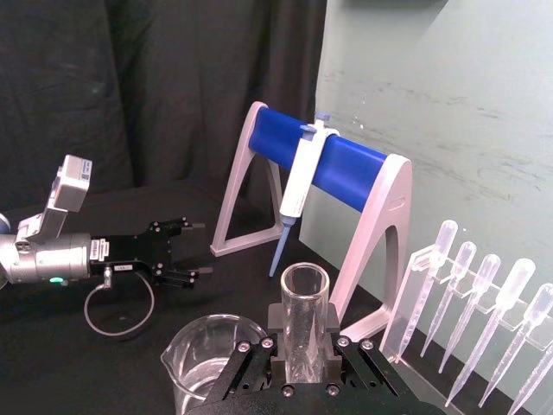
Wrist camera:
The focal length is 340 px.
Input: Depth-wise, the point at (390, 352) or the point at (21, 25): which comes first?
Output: The point at (390, 352).
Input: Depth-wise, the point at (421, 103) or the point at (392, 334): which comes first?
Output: The point at (392, 334).
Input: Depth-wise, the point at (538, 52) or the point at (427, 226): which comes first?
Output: The point at (538, 52).
